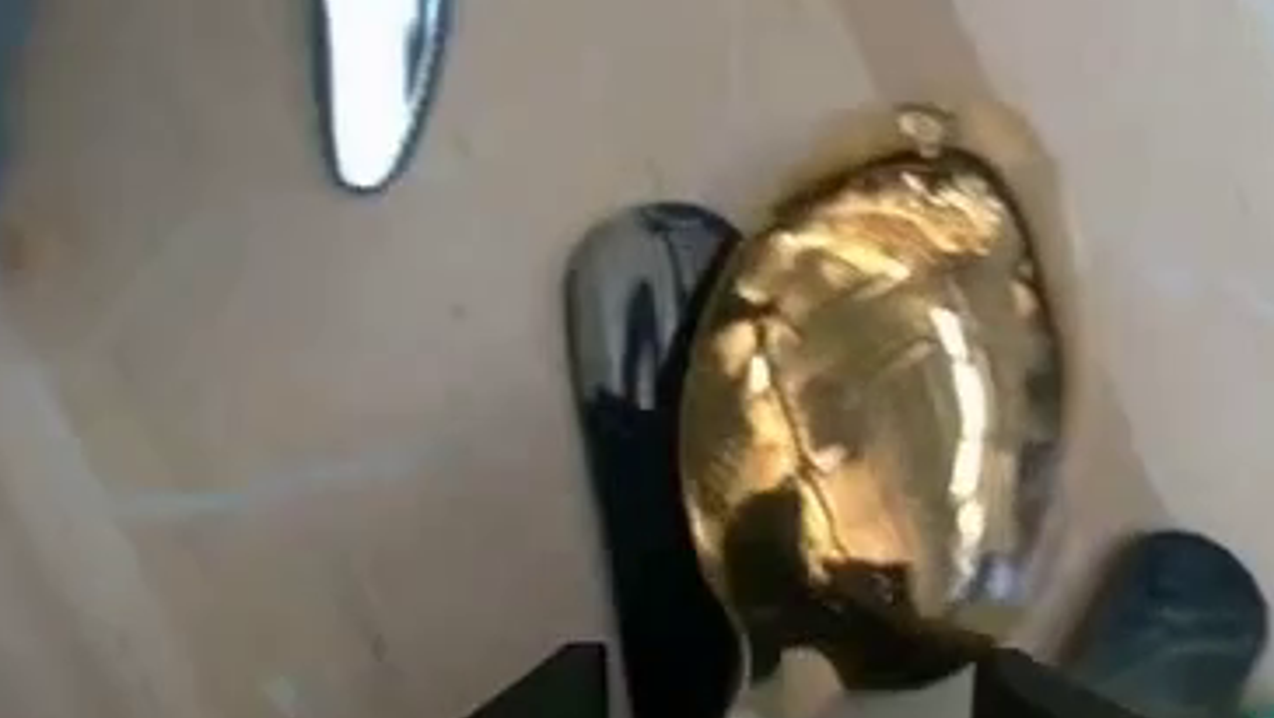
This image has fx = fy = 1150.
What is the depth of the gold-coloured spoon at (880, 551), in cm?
10.1
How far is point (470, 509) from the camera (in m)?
0.112
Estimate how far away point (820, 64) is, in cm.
11.8
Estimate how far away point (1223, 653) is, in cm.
11.7
